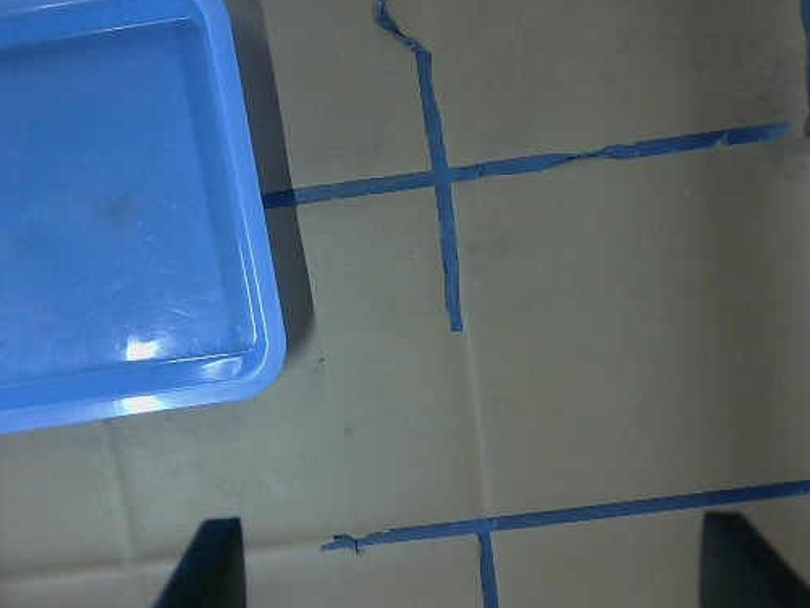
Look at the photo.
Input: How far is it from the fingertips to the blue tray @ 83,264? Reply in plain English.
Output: From the end effector fingertips to the blue tray @ 83,264 it is 407 mm.
